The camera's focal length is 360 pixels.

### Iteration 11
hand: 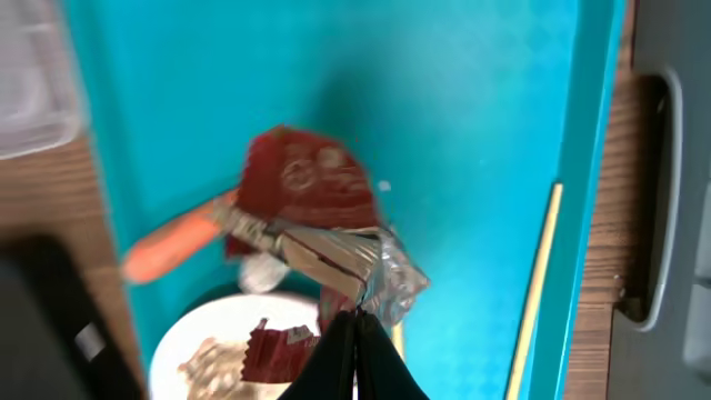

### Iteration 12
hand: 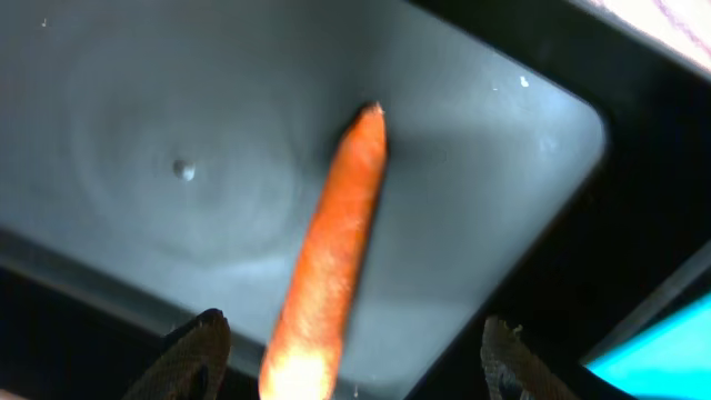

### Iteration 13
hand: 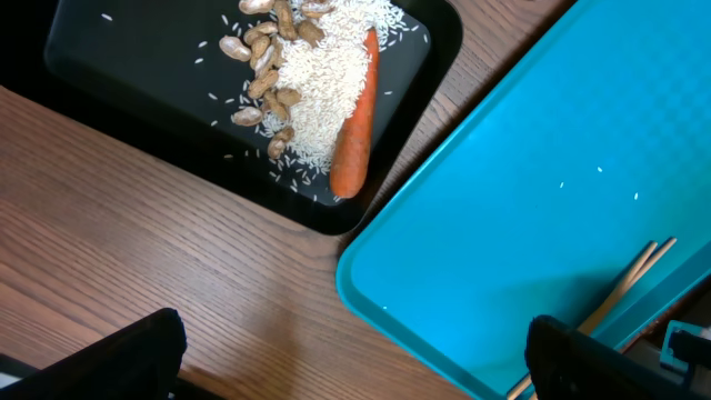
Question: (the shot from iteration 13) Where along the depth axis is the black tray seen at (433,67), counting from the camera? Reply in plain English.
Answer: About 0.277 metres.

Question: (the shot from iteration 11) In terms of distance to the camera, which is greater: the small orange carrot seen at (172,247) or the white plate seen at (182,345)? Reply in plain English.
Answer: The white plate is more distant.

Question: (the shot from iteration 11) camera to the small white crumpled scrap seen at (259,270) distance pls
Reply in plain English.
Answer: I'd say 0.223 metres.

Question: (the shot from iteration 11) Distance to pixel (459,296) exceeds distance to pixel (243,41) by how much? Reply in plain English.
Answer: Something like 0.037 metres.

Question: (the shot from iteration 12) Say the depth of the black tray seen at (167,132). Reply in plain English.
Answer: Around 0.128 metres.

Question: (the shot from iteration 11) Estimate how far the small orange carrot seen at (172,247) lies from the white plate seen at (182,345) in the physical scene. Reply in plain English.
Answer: Around 0.087 metres, point to point.

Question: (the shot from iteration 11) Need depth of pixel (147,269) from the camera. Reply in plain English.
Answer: Close to 0.230 metres.

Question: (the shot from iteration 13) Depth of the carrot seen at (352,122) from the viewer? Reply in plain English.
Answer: I'd say 0.273 metres.

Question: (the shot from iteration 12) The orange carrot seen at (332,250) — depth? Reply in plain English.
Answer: 0.125 metres or so.

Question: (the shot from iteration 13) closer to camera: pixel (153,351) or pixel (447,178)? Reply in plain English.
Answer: Pixel (153,351) sits closer.

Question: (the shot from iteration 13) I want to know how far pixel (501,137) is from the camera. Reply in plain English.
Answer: Around 0.309 metres.

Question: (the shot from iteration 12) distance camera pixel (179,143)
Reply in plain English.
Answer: I'd say 0.129 metres.

